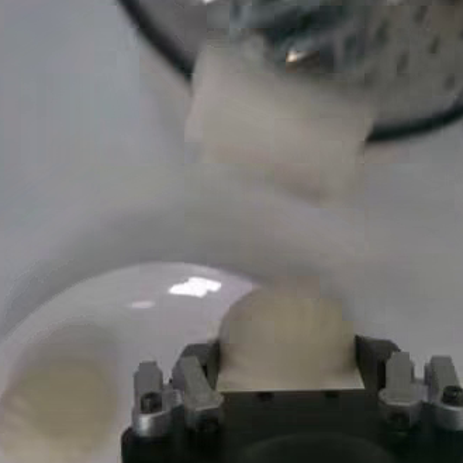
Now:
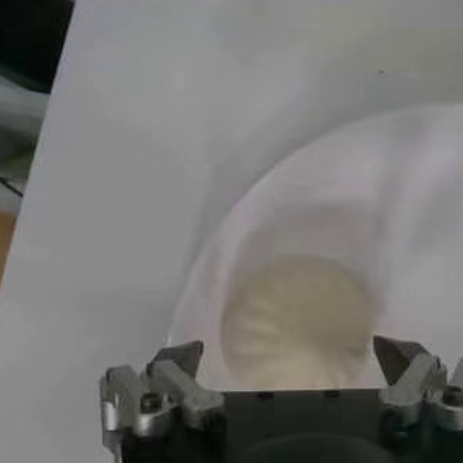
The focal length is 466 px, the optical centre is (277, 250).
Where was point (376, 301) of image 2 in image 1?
[121, 389]
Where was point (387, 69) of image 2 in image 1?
[149, 218]
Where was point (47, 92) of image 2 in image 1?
out of view
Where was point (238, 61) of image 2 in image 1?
[36, 201]
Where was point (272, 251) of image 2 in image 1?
[42, 354]
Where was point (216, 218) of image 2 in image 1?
[7, 322]
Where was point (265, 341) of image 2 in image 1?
[16, 428]
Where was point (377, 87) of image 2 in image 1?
[140, 232]
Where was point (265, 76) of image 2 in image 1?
[56, 215]
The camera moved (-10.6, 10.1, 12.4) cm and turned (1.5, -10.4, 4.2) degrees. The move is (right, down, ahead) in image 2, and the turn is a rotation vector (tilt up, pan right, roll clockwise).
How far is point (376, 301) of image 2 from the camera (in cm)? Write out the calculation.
Same point in image 1: (121, 389)
Lens distortion: small
With the camera's turn undone = (121, 389) rotated by (-1.5, 10.4, -4.2) degrees = (220, 404)
Parallax in x = 220 - 376 = -156 px
Pixels from centre = 220 - 277 = -57 px
Depth = (focal length × move right - pixels from centre × move ahead) / parallax = (466 × (-10.6) - (-57) × 12.4) / (-156) = (-4939.6 - (-706.8)) / (-156) = -4232.8 / (-156) = 27.1 cm
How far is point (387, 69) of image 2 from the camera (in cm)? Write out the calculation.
Same point in image 1: (149, 218)
Lens distortion: small
With the camera's turn undone = (149, 218) rotated by (-1.5, 10.4, -4.2) degrees = (235, 237)
Parallax in y = 237 - 69 = 168 px
Pixels from centre = 237 - 250 = -13 px
Depth = (focal length × move down - pixels from centre × move ahead) / parallax = (466 × 10.1 - (-13) × 12.4) / 168 = (4706.6 - (-161.2)) / 168 = 4867.8 / 168 = 29.0 cm
